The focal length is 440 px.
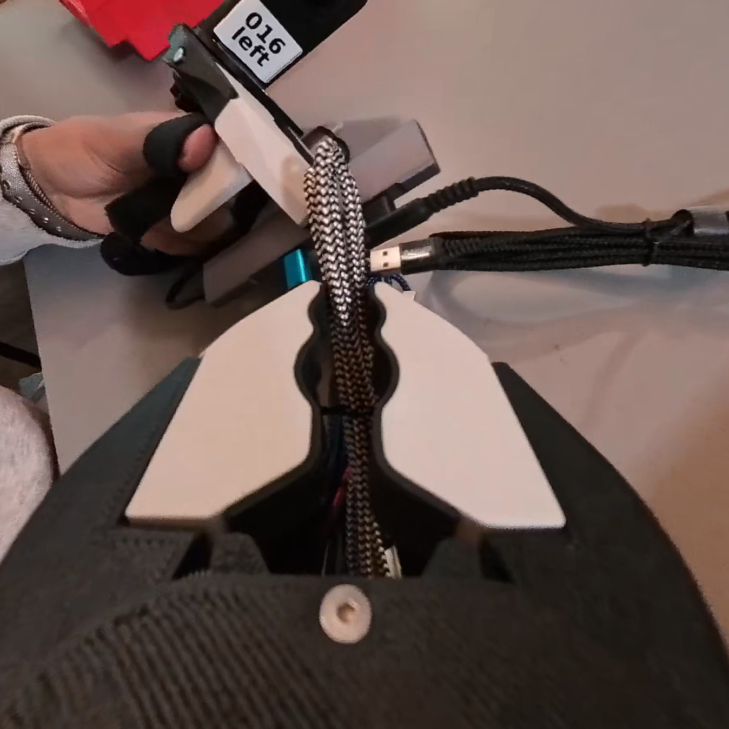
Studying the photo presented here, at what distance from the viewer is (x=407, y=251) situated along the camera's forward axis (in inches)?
6.07

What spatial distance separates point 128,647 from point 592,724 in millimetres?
48

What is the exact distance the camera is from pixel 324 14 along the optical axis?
0.682 ft

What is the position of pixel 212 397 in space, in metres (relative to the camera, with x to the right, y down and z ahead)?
(-0.030, 0.005, 0.086)

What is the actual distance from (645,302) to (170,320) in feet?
0.760

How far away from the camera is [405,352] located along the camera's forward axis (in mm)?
100

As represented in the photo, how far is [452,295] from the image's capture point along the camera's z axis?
20.4 centimetres

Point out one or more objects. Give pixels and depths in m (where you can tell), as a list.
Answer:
- grey table (616, 46): 0.228 m
- bundled black-and-white braided cable (335, 220)

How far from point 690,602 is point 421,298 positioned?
0.159 metres

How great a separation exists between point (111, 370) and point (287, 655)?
22.9 cm

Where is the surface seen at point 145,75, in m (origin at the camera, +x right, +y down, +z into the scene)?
(-0.186, -0.247, 0.332)

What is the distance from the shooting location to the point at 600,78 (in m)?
0.224

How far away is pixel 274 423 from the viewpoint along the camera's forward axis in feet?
0.268

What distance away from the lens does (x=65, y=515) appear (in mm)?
66

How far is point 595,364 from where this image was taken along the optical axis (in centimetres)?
17.9
